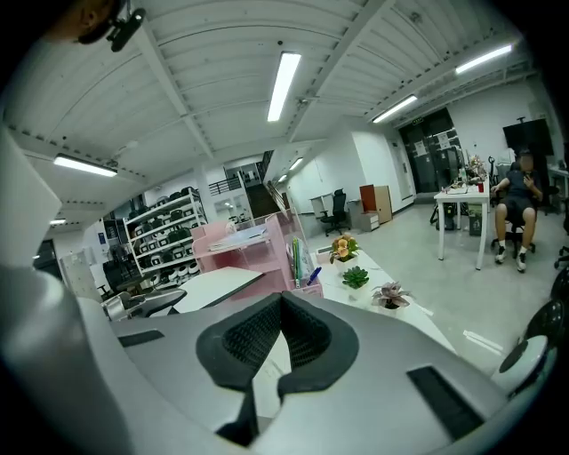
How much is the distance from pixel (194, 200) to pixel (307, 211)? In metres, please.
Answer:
about 4.03 m
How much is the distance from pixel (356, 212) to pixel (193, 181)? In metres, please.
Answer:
about 4.59 m
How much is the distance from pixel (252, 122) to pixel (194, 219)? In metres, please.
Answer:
about 2.46 m
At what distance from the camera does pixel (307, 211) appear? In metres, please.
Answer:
about 5.38 m
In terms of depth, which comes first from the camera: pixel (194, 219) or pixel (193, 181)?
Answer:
pixel (194, 219)
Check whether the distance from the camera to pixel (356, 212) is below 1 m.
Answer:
no
